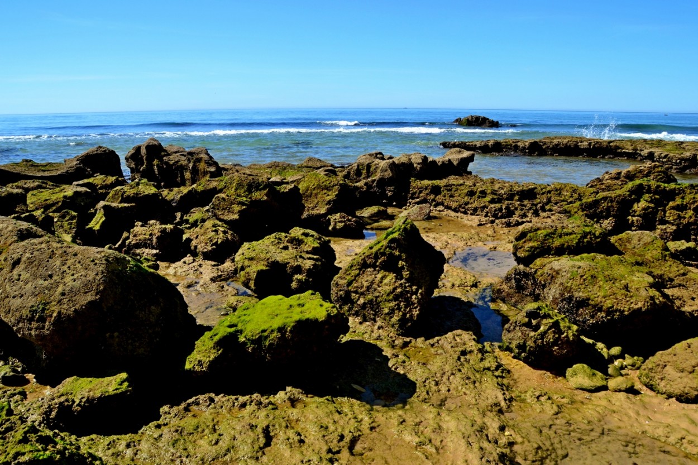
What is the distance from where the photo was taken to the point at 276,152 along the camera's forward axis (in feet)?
120

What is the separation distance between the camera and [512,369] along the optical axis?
6078 mm

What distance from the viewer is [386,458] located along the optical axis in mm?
4309

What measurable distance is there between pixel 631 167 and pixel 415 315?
45.4 feet

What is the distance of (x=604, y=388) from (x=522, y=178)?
19541 mm

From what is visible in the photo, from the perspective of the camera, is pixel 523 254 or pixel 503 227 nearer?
pixel 523 254

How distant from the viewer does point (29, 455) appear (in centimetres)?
297

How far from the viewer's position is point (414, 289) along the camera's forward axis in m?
7.11

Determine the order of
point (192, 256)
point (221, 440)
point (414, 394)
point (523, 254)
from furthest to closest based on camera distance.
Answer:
point (192, 256)
point (523, 254)
point (414, 394)
point (221, 440)

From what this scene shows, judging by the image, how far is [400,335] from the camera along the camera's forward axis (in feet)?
22.4

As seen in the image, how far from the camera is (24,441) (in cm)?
311

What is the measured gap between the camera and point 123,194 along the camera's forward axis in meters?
12.3

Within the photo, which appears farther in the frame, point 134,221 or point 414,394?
point 134,221

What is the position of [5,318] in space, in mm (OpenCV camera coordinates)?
(-4311, 1080, 5402)

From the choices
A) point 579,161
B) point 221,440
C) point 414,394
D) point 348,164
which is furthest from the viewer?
point 579,161

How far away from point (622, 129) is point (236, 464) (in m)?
81.0

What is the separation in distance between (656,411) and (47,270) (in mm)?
7758

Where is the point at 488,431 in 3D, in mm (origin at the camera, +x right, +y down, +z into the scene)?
(1537, 2185, 4727)

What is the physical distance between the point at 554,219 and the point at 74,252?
13294 mm

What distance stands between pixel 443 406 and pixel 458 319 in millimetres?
2392

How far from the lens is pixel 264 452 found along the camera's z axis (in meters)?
4.33

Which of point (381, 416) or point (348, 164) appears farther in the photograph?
point (348, 164)

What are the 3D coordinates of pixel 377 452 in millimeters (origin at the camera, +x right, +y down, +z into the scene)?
(293, 2244, 4375)
